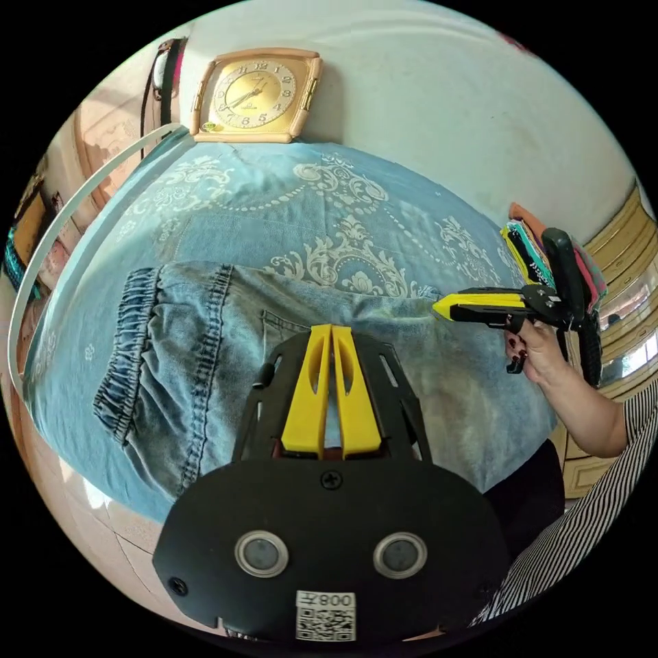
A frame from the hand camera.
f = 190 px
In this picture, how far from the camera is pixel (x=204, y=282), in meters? 0.19 meters
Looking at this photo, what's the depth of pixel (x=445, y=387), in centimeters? 29 centimeters
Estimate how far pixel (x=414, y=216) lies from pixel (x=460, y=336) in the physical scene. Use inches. 15 inches
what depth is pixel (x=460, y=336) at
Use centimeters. 34 centimeters
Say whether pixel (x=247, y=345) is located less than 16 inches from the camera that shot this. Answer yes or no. yes
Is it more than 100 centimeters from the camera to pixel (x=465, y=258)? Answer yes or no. no
